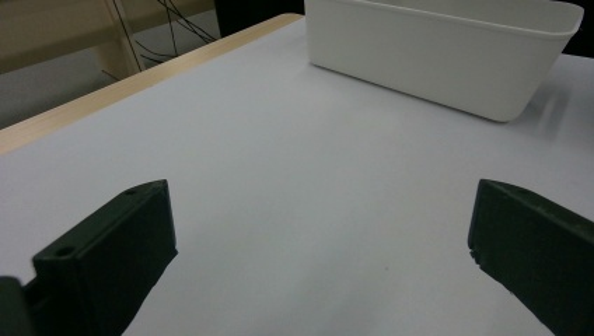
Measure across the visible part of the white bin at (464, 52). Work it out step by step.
Actual size ≈ 25.8 cm
Opposite edges: (311, 60), (554, 60)
Size in pixels = 554 − 311 = 243 px
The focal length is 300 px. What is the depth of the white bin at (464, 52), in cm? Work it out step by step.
Distance from the camera = focal length × actual size / size in pixels = 300 × 25.8 / 243 = 31.9 cm
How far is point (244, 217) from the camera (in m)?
0.236
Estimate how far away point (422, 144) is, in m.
0.300
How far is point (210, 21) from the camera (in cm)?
171.2
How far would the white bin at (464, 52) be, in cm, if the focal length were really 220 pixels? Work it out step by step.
Distance from the camera = focal length × actual size / size in pixels = 220 × 25.8 / 243 = 23.4 cm
